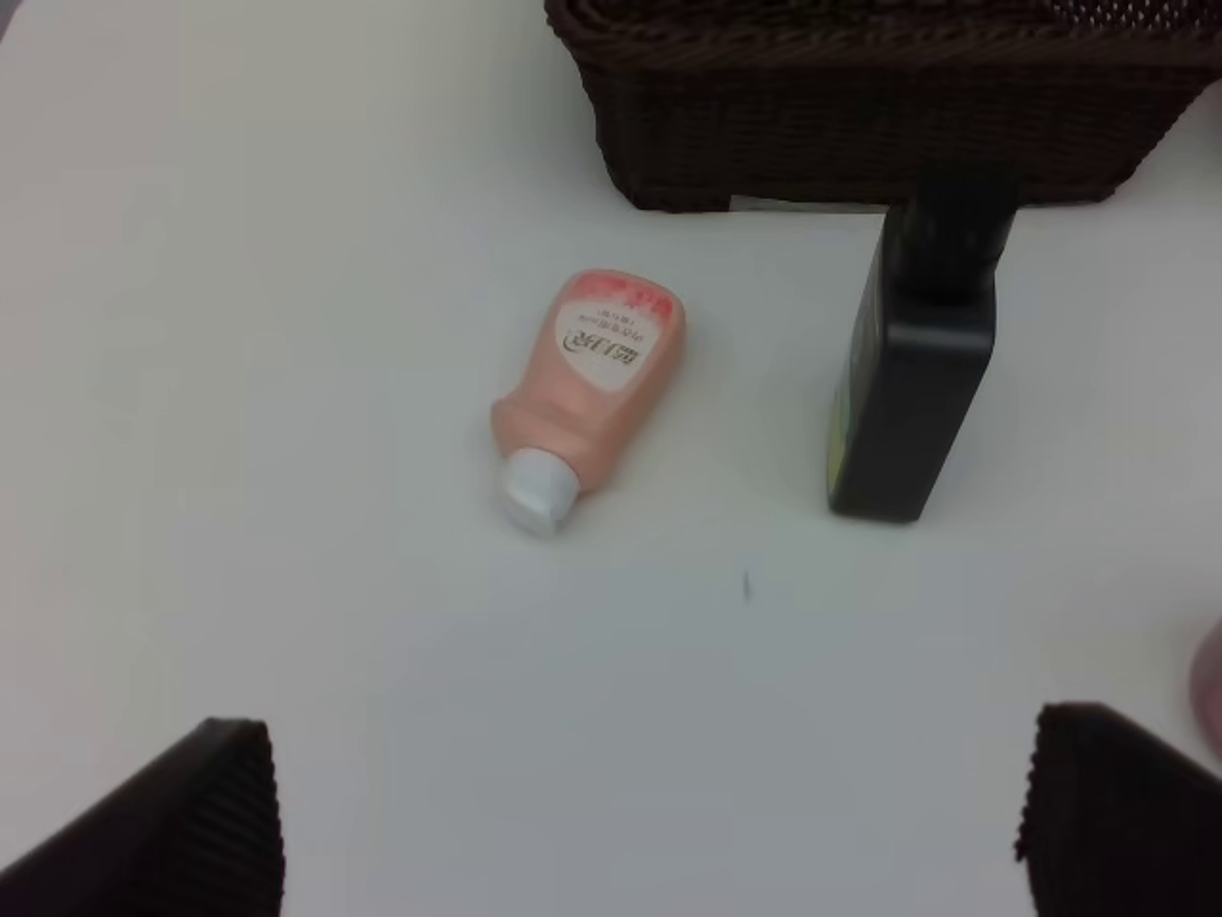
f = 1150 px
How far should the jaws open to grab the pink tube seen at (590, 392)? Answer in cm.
4.9

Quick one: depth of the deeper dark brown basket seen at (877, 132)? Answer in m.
0.487

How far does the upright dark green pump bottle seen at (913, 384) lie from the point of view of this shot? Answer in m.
0.360

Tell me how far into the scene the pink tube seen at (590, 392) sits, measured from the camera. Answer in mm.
427

